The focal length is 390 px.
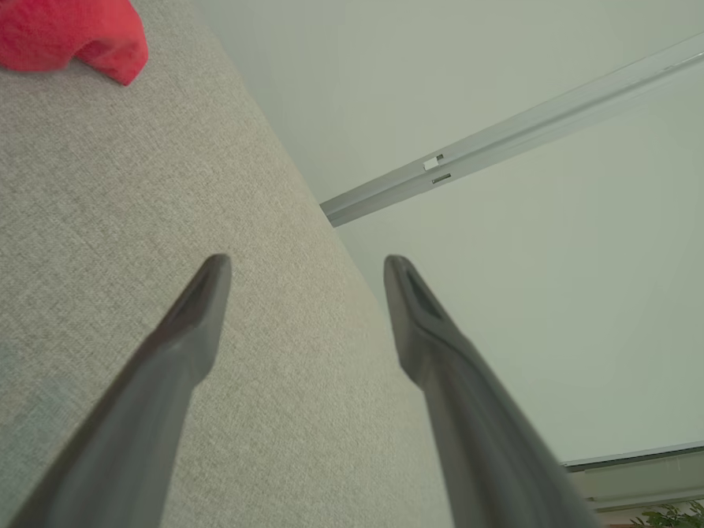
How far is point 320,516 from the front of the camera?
24.3cm

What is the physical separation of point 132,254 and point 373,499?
262 millimetres

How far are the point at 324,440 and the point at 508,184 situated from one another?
62.9 centimetres

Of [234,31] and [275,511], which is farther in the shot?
[234,31]

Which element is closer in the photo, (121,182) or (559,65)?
(121,182)

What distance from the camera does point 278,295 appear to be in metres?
0.278

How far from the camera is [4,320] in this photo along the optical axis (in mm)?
117

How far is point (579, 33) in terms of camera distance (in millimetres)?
601

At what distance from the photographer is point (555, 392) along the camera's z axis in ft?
3.444

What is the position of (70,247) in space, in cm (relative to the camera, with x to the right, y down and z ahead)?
(-11.8, -0.7, 14.6)

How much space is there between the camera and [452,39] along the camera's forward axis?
0.606m

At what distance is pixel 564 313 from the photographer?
0.910 meters

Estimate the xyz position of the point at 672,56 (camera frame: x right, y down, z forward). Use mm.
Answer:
(489, -318, 619)

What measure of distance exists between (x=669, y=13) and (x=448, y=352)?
2.555 ft

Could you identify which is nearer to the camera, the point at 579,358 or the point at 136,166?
the point at 136,166

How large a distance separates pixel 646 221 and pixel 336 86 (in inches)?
24.79

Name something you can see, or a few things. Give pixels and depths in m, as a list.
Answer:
- garment [50,29]: 0.132 m

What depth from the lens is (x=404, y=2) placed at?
22.73 inches
